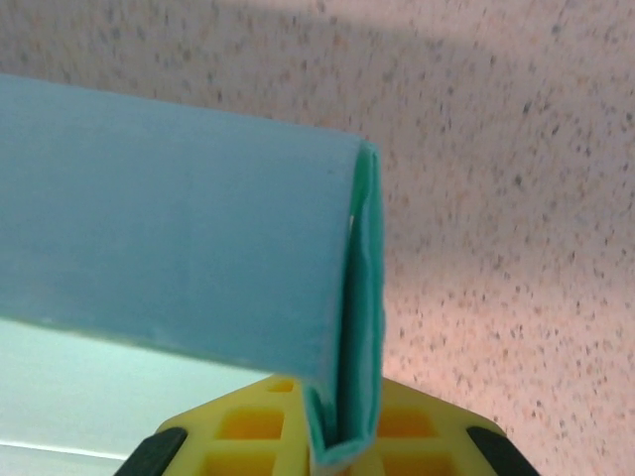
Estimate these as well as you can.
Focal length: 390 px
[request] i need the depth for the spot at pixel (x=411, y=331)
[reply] Roughly 16.7 cm from the viewpoint.
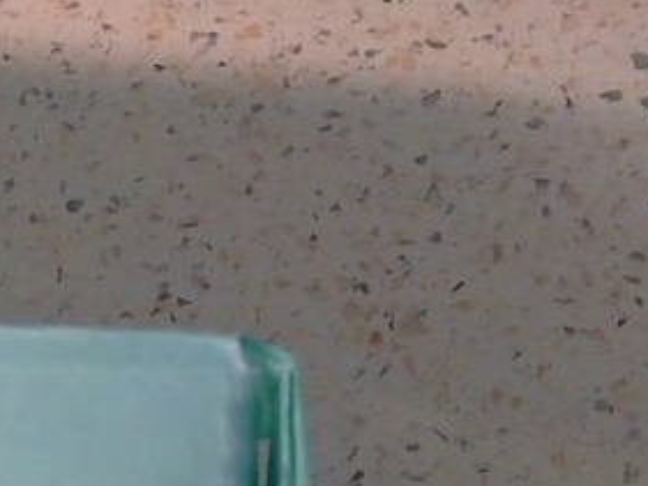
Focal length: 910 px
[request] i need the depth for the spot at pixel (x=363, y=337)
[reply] Roughly 16.0 cm from the viewpoint.
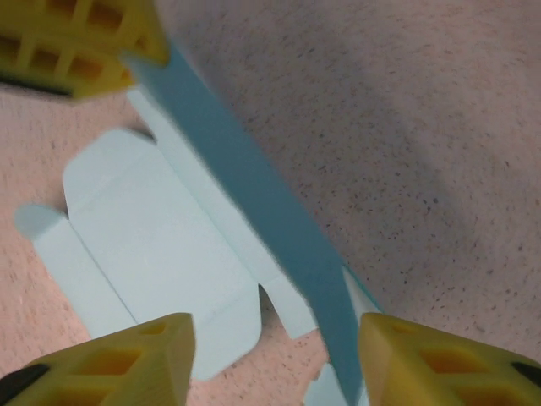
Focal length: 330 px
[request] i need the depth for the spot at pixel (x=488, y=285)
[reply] Roughly 26.7 cm from the viewpoint.
